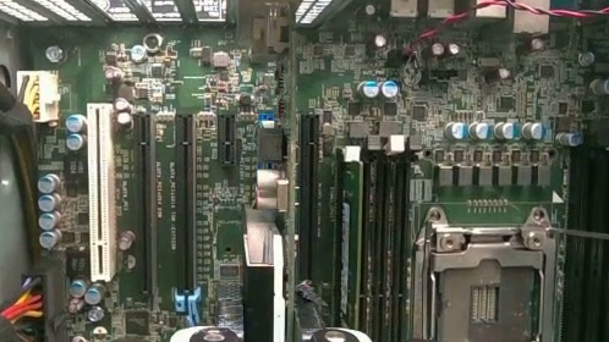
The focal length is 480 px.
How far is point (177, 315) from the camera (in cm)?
24.7
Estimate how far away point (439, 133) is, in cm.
24.6
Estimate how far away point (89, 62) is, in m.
0.24
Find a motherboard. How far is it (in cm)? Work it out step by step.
Position in the image: (431, 147)
Edge pixels: (40, 163), (568, 197)
Size in the image = √((568 - 40)² + (197 - 163)²) = 529 px
Physical size ≈ 27.4 cm
Distance = focal length · physical size / size in the image = 480 · 27.4 / 529 = 24.9 cm
